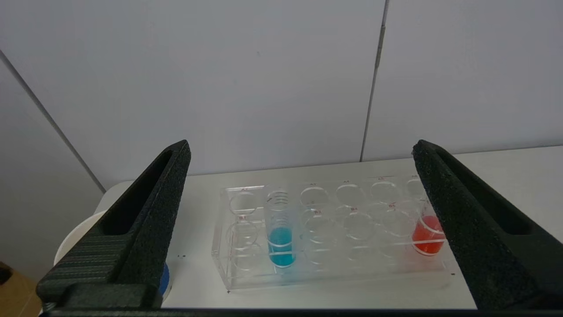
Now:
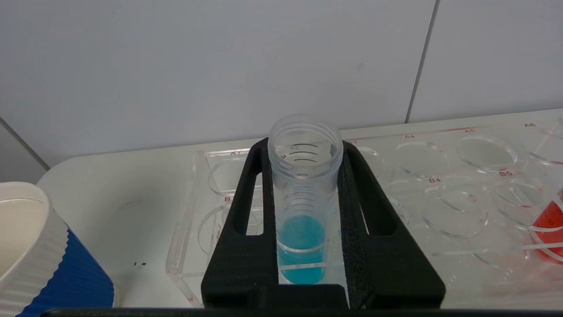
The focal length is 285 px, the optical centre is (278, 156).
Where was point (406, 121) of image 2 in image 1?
[360, 160]
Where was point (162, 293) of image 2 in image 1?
[197, 273]
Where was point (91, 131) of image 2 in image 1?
[138, 164]
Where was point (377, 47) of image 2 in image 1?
[336, 115]
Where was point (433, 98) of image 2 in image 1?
[378, 145]
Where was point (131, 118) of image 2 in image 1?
hidden
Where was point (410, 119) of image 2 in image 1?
[363, 158]
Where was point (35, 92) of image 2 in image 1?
[106, 139]
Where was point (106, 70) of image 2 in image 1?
[156, 127]
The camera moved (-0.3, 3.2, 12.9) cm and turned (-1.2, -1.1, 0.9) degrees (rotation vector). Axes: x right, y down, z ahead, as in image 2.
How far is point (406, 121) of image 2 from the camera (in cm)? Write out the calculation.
In image 1: (360, 160)
Lens distortion: small
Corrected for the turn = (360, 160) rotated by (1.2, 1.1, -0.9) degrees = (366, 153)
Parallax in x = 366 - 406 = -40 px
Pixels from centre = 366 - 278 = 88 px
Depth = (focal length × move right - pixels from centre × move ahead) / parallax = (285 × (-0.3) - 88 × 12.9) / (-40) = (-85.5 - 1135.2) / (-40) = -1220.7 / (-40) = 30.5 cm
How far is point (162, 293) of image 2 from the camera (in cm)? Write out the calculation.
In image 1: (197, 273)
Lens distortion: small
Corrected for the turn = (197, 273) rotated by (1.2, 1.1, -0.9) degrees = (205, 267)
Parallax in x = 205 - 162 = 43 px
Pixels from centre = 205 - 278 = -73 px
Depth = (focal length × move right - pixels from centre × move ahead) / parallax = (285 × (-0.3) - (-73) × 12.9) / 43 = (-85.5 - (-941.7)) / 43 = 856.2 / 43 = 19.9 cm
